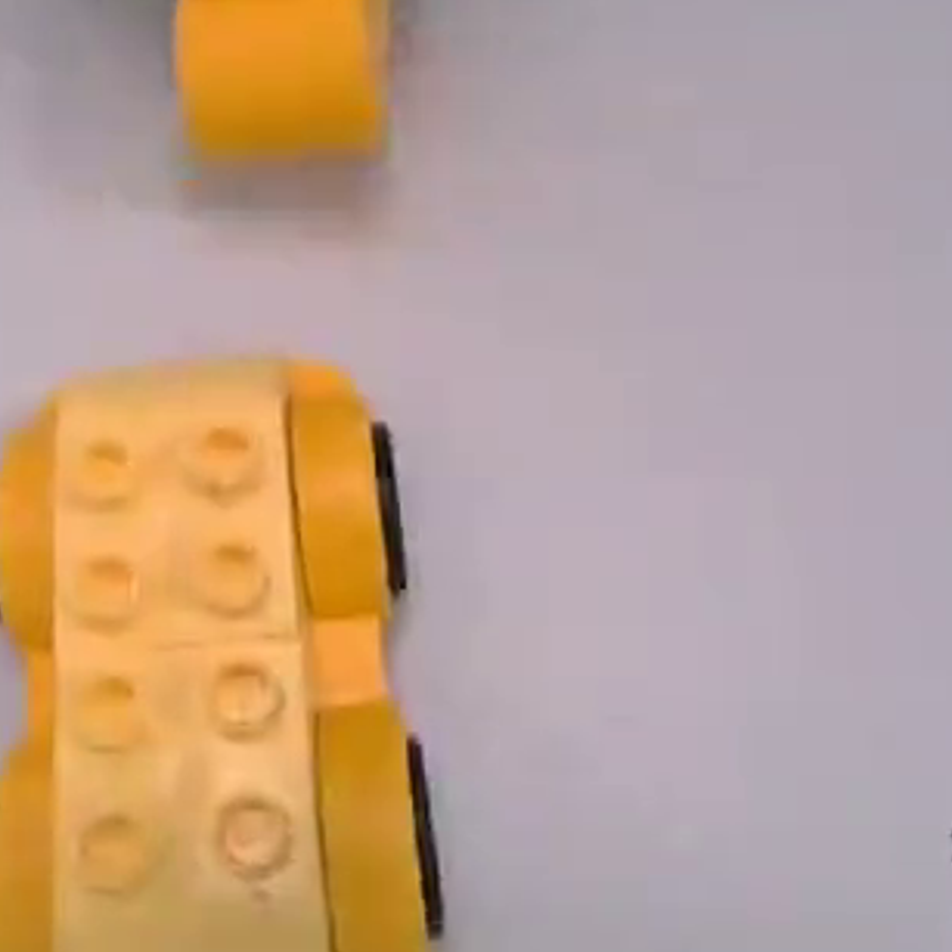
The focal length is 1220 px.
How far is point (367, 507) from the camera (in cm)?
16.6
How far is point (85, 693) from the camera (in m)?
0.152
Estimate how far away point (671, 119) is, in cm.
23.5
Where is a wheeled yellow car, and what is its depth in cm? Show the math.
Pixel: (190, 720)
Edges: (25, 728), (392, 692)
Apparent size = √((392 - 25)² + (728 - 692)²) = 369 px
Actual size ≈ 4.9 cm
Distance from the camera = focal length · actual size / apparent size = 1220 · 4.9 / 369 = 16.2 cm
